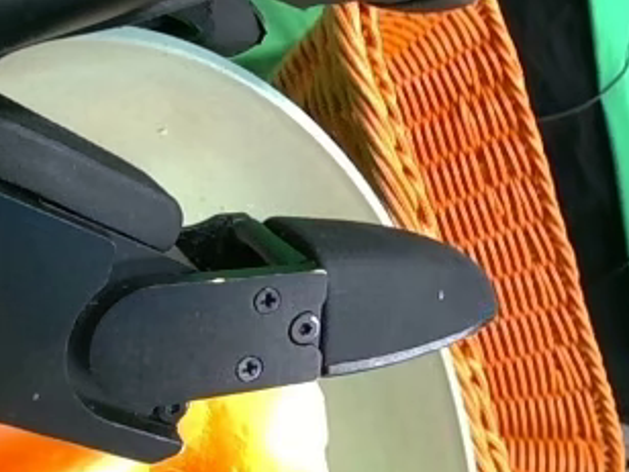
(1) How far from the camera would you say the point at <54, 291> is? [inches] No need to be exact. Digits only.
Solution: 4
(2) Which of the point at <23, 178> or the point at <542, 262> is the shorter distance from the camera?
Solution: point at <23, 178>
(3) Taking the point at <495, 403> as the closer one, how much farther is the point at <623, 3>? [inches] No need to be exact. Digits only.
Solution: 16
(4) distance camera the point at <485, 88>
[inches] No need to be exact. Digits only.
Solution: 16
